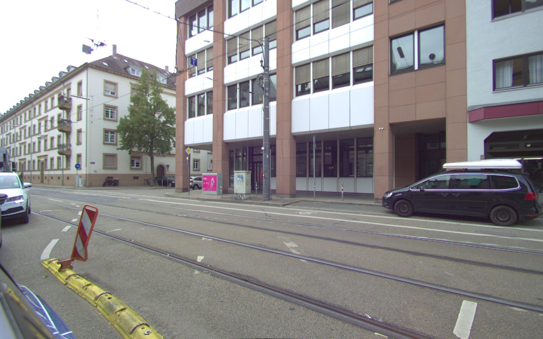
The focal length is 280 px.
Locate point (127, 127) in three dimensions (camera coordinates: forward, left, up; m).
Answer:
(33.33, 16.56, 4.72)

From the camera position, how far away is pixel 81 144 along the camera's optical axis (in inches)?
1453

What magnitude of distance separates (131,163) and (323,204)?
1334 inches

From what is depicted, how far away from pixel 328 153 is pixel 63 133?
3931cm

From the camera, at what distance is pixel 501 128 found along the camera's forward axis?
35.4 feet

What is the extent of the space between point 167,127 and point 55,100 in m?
22.2

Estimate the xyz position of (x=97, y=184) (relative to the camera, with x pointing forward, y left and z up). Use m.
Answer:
(36.32, 21.89, -2.01)

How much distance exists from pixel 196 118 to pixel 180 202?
8.87 meters

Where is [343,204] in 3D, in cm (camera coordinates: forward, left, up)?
(1423, -385, -174)

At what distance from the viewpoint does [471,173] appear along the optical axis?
9397mm

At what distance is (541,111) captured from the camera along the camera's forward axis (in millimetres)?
9749

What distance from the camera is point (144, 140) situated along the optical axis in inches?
1306

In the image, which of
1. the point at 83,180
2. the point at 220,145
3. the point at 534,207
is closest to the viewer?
the point at 534,207

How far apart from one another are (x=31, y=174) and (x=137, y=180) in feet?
91.6

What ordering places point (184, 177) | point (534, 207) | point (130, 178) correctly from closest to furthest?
point (534, 207)
point (184, 177)
point (130, 178)

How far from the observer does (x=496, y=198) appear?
8.86m

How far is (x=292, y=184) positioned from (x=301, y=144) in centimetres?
518

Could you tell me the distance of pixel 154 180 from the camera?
3719 centimetres

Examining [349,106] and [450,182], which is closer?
[450,182]

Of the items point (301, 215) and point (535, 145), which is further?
point (535, 145)

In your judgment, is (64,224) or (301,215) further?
(301,215)

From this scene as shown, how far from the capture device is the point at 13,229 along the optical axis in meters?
7.93

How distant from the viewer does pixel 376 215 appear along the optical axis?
11.3 meters
